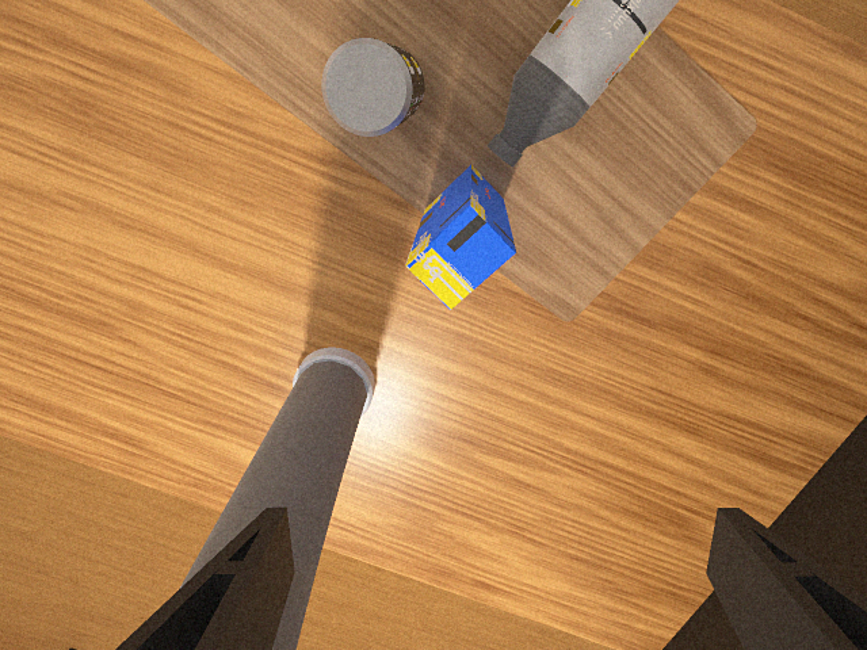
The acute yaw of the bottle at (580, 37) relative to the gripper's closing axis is 51°.
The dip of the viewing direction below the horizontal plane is 66°.
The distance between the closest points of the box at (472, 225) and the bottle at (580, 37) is 2.5 centimeters.
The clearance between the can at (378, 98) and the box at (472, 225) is 7.0 centimeters.
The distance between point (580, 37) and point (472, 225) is 18.5 centimeters.
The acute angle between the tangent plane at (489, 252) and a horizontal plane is 0°.
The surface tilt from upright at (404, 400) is 90°.
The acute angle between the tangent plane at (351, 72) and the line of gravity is 90°.
